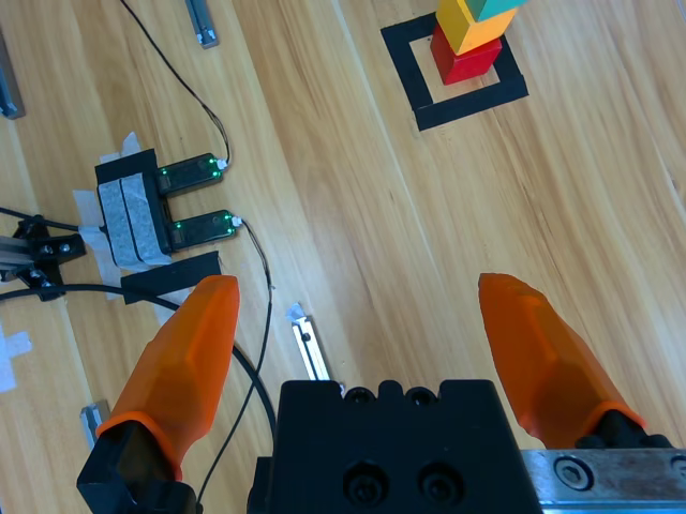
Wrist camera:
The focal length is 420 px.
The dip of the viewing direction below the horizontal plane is 84 deg.
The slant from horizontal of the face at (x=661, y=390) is 0 deg.
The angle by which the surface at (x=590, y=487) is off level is 54 deg.
